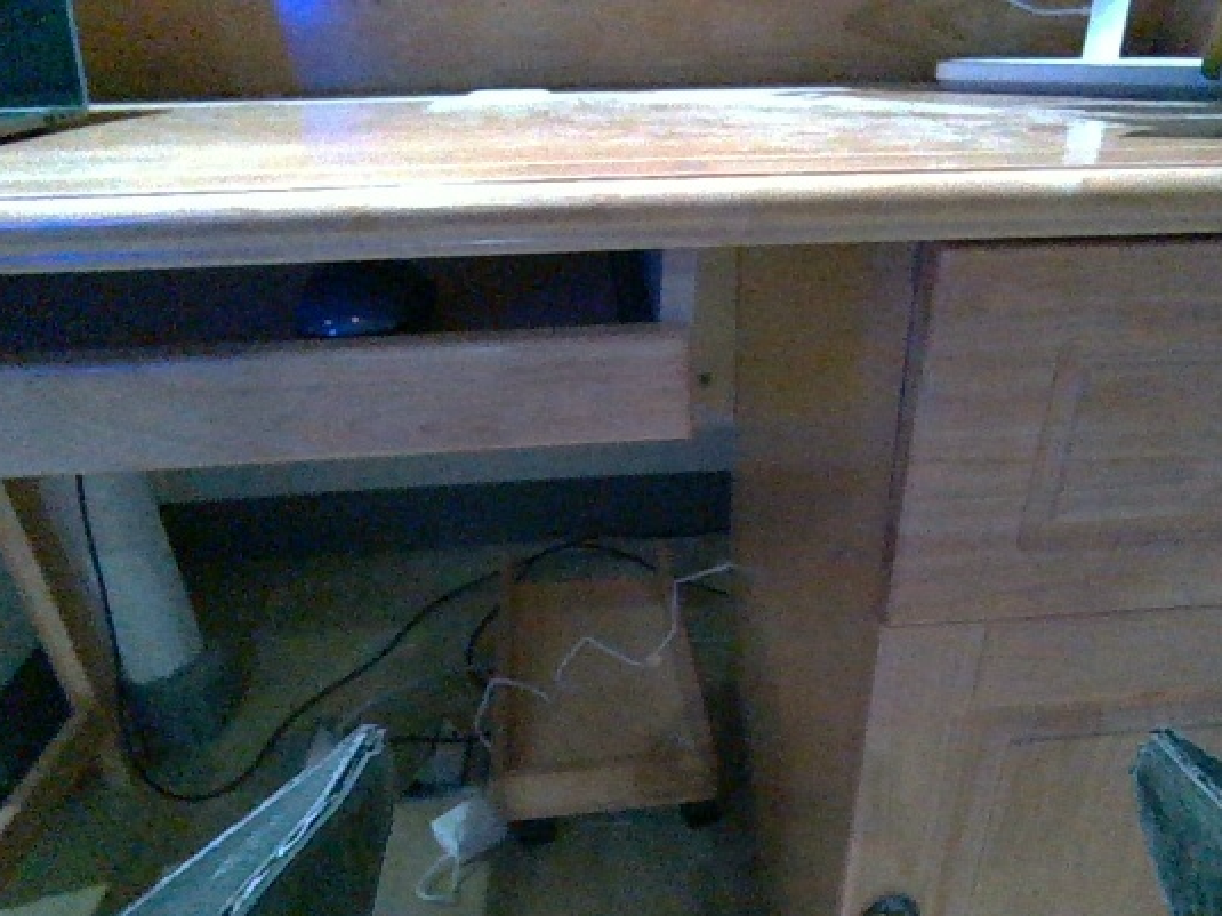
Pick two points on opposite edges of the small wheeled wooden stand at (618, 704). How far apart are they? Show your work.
Physical size ≈ 24.3 cm
Opposite edges: (497, 713), (700, 698)
Apparent size = √((700 − 497)² + (713 − 698)²) = 204 px
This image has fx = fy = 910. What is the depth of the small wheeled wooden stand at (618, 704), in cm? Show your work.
Depth = focal length × physical size / apparent size = 910 × 24.3 / 204 = 108.4 cm
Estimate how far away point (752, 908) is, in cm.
96.2
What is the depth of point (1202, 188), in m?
0.367
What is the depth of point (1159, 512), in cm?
45.9
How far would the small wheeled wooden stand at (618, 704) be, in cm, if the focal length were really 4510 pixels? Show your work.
Depth = focal length × physical size / apparent size = 4510 × 24.3 / 204 = 537.2 cm
